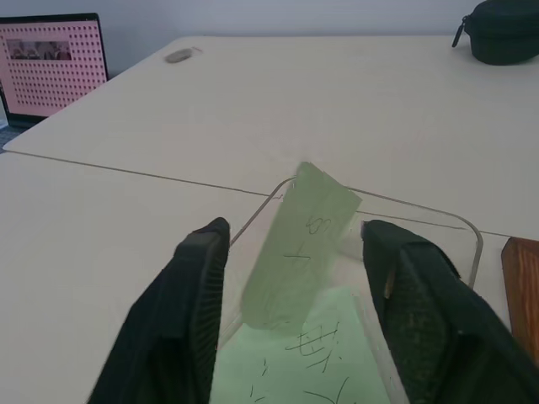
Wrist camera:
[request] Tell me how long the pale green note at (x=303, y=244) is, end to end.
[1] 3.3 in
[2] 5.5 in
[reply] [1]
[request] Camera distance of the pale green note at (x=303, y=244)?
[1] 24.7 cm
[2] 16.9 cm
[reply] [2]
